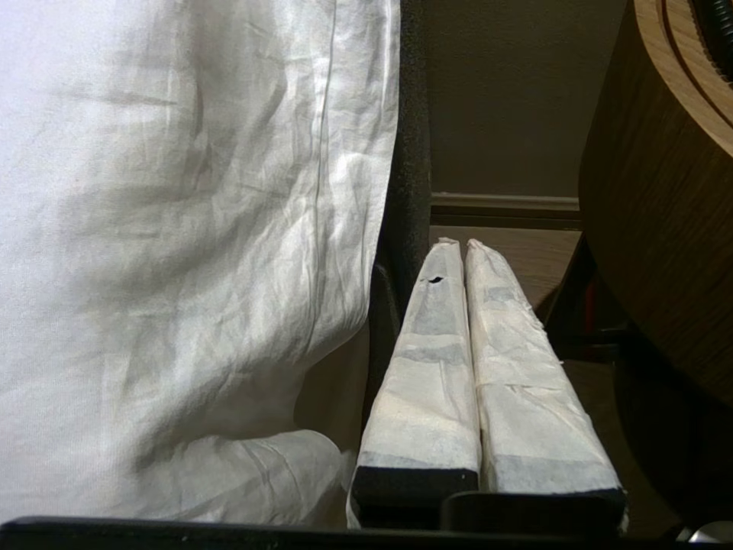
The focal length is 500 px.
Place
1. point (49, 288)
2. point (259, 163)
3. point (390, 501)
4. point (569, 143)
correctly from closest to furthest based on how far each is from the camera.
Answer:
point (390, 501) → point (49, 288) → point (259, 163) → point (569, 143)

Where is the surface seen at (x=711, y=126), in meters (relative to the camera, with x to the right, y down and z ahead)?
(0.163, -0.070, 0.217)

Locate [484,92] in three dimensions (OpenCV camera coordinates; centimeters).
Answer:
(17.3, -26.4, 70.4)

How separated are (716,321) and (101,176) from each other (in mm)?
314

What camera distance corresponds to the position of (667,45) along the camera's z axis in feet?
0.808

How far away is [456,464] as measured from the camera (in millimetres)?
71

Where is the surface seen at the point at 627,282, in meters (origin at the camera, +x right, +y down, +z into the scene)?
(0.187, 0.005, 0.335)

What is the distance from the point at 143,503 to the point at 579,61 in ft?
2.264

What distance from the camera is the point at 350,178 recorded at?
0.811ft

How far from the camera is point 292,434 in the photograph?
0.836 ft

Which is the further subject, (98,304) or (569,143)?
(569,143)

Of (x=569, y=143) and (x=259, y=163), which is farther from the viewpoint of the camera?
(x=569, y=143)

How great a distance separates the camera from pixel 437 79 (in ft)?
2.248

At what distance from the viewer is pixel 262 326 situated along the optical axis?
0.671 feet

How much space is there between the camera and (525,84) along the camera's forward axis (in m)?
0.681

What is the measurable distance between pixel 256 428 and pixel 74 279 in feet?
0.329

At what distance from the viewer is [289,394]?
0.241 meters

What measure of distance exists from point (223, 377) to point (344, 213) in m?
0.098

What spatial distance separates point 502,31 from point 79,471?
0.625m

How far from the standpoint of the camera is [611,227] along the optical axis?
334 millimetres

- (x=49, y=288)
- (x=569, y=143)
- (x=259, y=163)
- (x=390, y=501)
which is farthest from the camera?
(x=569, y=143)

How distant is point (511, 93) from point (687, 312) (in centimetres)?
50.5

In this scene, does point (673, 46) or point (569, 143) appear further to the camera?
point (569, 143)
